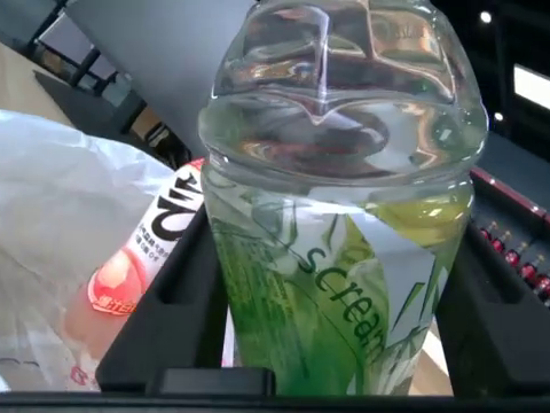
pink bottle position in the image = <152, 240>
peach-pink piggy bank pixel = not in the image
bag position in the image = <4, 207>
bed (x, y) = not in view
